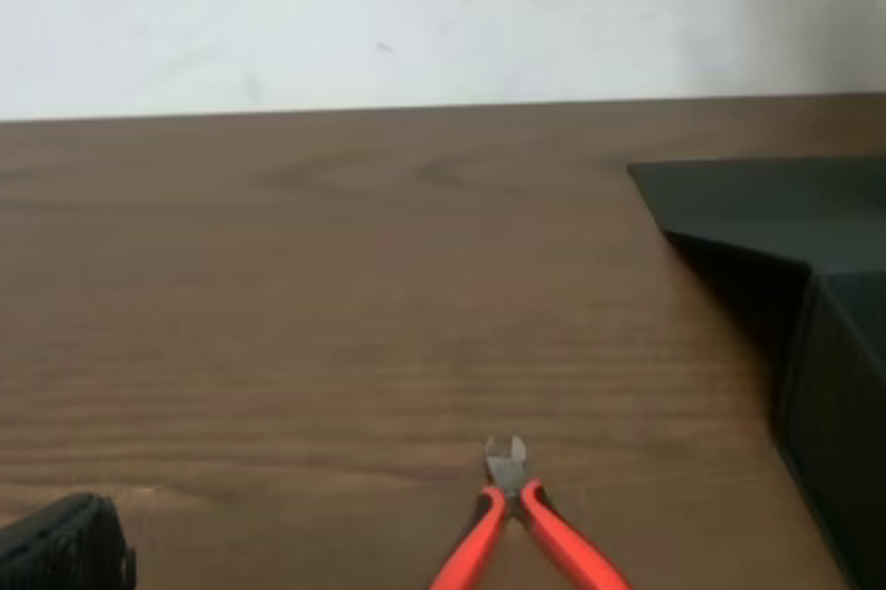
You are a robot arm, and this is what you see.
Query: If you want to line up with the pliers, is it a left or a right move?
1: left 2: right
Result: 1: left
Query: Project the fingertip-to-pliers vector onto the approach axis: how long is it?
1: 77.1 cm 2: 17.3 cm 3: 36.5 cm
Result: 2: 17.3 cm
